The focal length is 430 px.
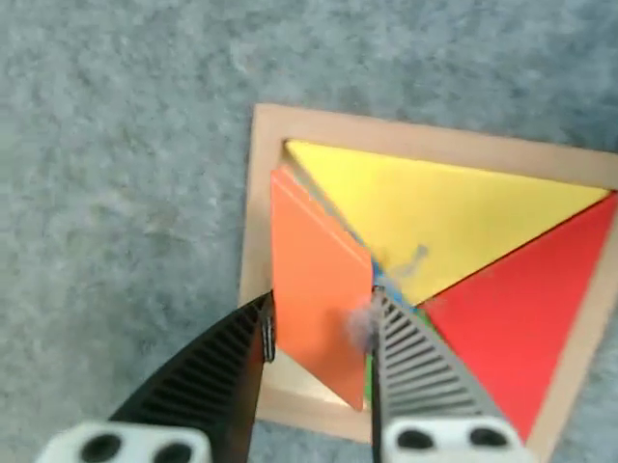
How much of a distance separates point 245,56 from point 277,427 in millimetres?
146

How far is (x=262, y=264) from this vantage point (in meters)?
0.15

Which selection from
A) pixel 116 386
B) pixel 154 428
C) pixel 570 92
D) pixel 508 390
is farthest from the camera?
pixel 116 386

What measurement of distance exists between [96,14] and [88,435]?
0.13 metres

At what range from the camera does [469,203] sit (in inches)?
5.18

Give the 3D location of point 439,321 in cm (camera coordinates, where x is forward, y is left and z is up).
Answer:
(14.5, -4.3, -3.0)

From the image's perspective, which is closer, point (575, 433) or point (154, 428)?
point (154, 428)

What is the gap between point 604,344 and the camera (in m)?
0.15

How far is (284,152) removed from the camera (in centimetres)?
13.6

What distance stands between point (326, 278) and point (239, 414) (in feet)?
0.13

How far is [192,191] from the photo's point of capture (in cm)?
15.5

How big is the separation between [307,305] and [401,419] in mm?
45

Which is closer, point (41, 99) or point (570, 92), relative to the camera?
point (570, 92)

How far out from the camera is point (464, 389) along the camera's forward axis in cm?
8.6

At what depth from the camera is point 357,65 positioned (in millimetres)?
132

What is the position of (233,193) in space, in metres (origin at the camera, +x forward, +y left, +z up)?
(0.152, 0.026, 0.013)

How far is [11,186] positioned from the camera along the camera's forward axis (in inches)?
6.52

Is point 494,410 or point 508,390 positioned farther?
point 508,390

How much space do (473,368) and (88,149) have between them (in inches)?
6.08

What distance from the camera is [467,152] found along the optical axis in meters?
0.13

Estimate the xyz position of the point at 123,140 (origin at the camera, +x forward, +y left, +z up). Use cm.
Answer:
(15.2, 6.5, 3.1)

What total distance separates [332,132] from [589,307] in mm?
97

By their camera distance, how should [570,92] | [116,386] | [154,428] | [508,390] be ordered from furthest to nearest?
[116,386]
[508,390]
[570,92]
[154,428]
